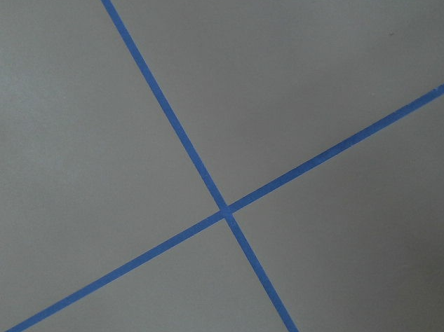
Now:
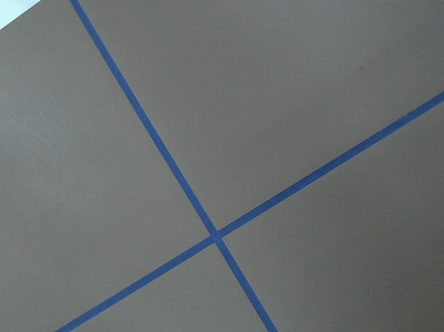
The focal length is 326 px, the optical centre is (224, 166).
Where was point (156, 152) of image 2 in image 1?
[164, 119]
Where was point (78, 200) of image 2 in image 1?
[78, 168]
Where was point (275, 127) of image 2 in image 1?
[295, 96]
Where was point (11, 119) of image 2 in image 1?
[5, 77]
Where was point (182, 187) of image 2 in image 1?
[191, 157]
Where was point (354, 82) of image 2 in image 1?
[383, 49]
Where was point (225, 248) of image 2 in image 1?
[235, 224]
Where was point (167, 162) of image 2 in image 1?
[175, 130]
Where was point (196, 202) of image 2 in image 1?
[206, 175]
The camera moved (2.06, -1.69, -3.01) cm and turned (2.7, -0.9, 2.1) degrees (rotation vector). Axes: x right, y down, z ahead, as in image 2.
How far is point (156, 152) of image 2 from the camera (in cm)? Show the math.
In image 1: (164, 119)
Lens distortion: small
Without the rotation = (164, 119) rotated by (-2.7, 0.9, -2.1) degrees = (168, 137)
Disparity in y = 137 - 152 = -15 px
Pixels from centre = 137 - 166 = -29 px
Depth = (focal length * move down - pixels from centre * move ahead) / disparity = (326 * (-1.69) - (-29) * (-3.01)) / (-15) = (-550.94 - 87.29) / (-15) = -638.23 / (-15) = 42.5 cm
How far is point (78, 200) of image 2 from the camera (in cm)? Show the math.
In image 1: (78, 168)
Lens distortion: small
Without the rotation = (78, 168) rotated by (-2.7, 0.9, -2.1) degrees = (84, 189)
Disparity in y = 189 - 200 = -11 px
Pixels from centre = 189 - 166 = 23 px
Depth = (focal length * move down - pixels from centre * move ahead) / disparity = (326 * (-1.69) - 23 * (-3.01)) / (-11) = (-550.94 - (-69.23)) / (-11) = -481.71 / (-11) = 43.8 cm
